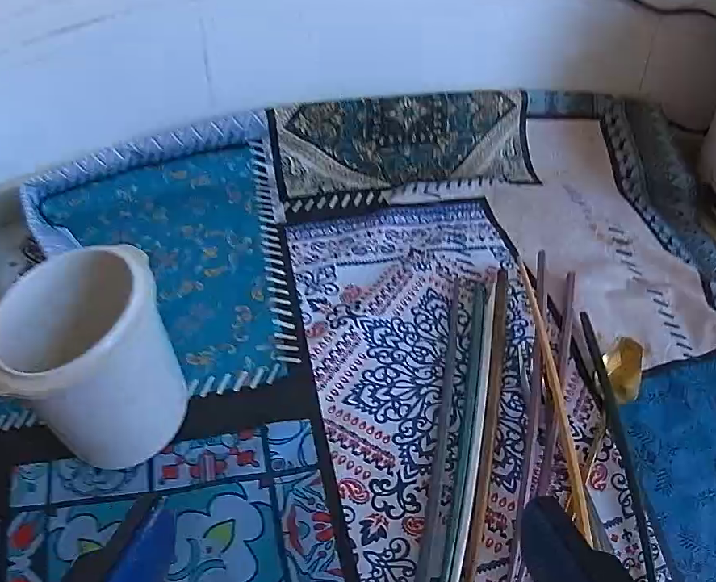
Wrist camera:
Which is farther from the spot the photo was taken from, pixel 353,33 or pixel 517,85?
pixel 517,85
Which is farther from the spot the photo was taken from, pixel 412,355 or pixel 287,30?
pixel 287,30
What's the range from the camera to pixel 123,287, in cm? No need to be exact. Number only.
22
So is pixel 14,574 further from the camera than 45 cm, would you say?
No.
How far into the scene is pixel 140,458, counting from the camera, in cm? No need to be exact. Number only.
24
